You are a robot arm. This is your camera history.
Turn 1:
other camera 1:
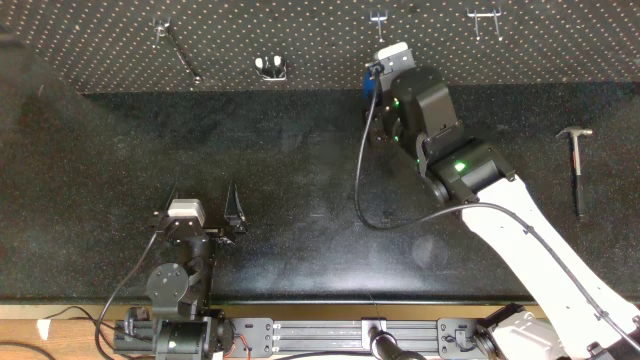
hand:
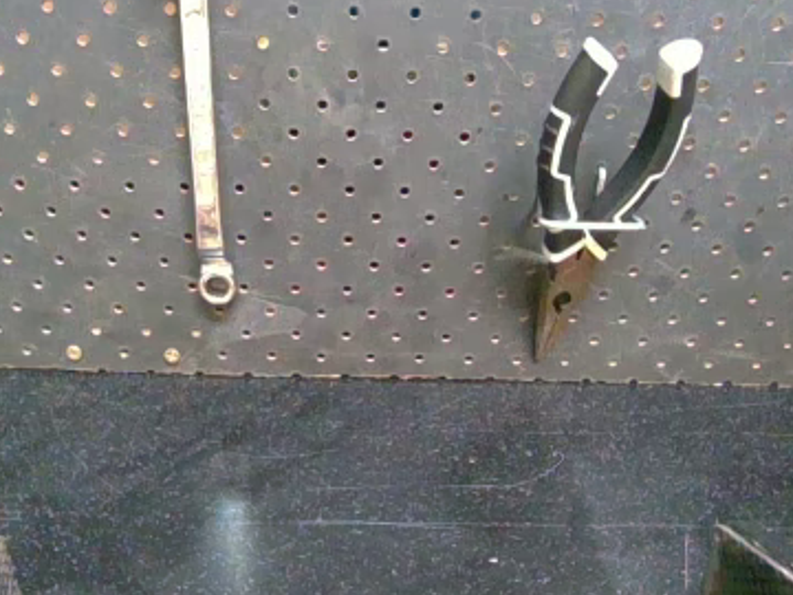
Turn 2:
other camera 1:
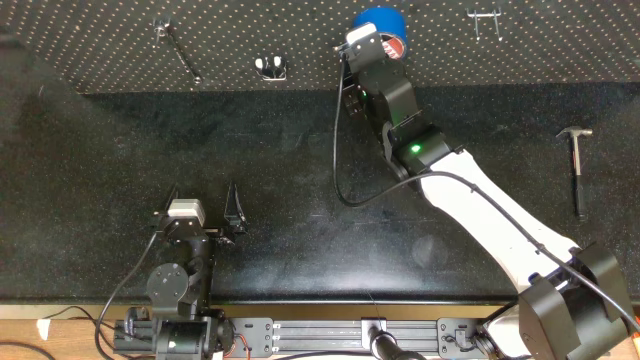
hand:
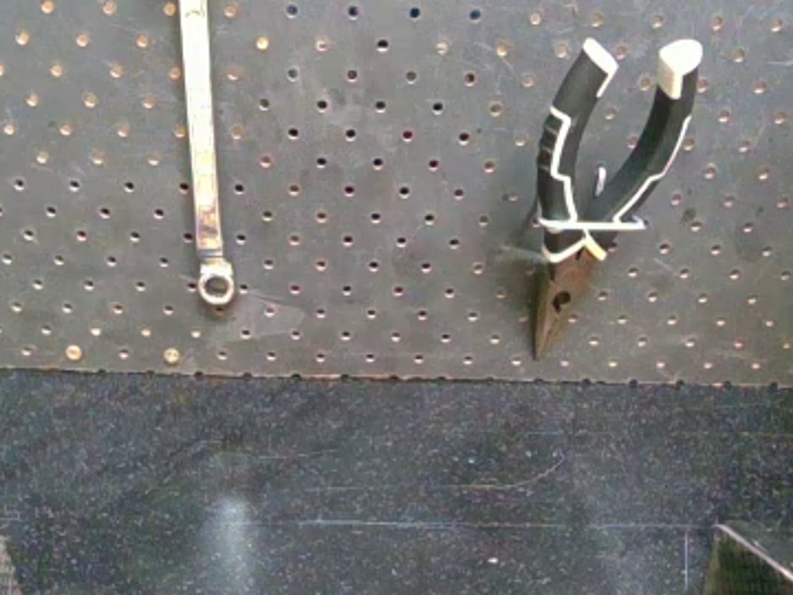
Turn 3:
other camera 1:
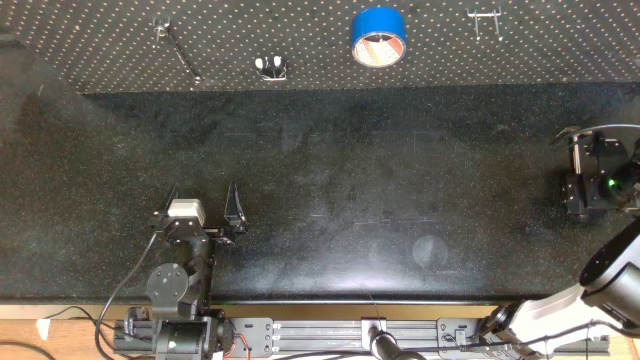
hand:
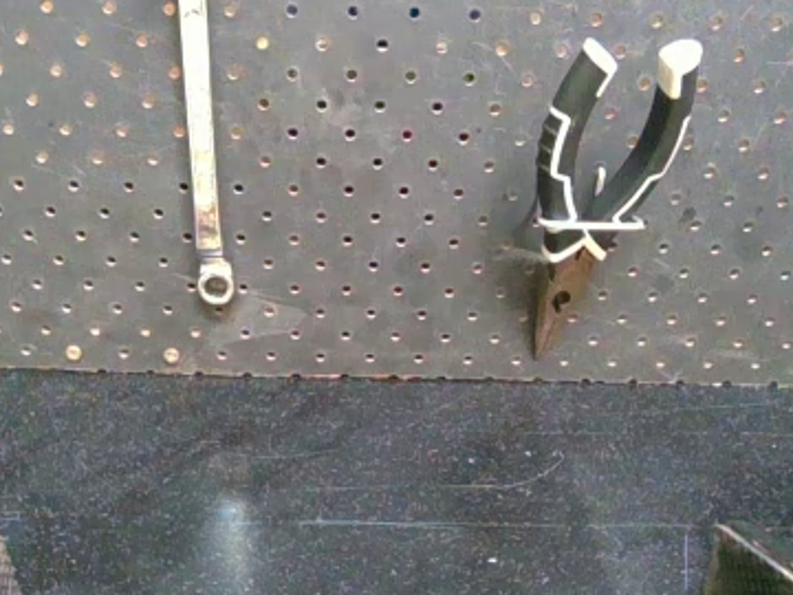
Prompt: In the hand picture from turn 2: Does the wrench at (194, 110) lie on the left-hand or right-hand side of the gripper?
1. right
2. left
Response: 2

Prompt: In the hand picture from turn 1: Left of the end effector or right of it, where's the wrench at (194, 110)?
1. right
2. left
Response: 2

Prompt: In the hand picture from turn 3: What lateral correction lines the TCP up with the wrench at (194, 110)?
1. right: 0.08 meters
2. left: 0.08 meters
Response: 2

